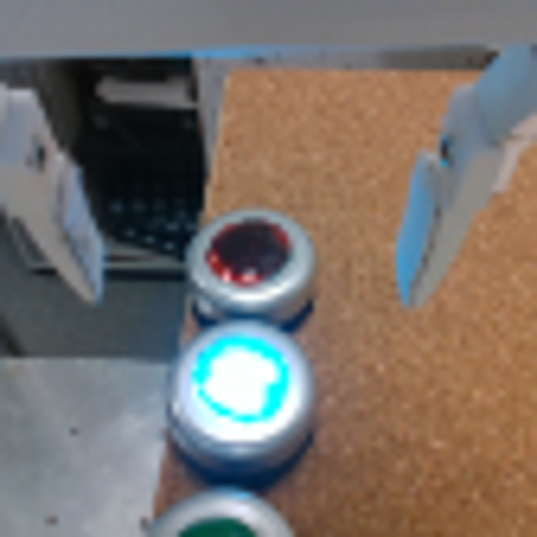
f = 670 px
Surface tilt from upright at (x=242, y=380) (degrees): 85
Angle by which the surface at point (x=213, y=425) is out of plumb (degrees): 58
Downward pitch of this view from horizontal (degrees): 53
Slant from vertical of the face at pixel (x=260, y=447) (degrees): 28
